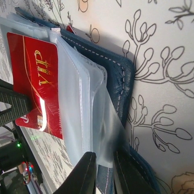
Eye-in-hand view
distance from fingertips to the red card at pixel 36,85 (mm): 79
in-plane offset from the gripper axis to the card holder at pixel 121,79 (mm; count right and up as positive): 6, 48
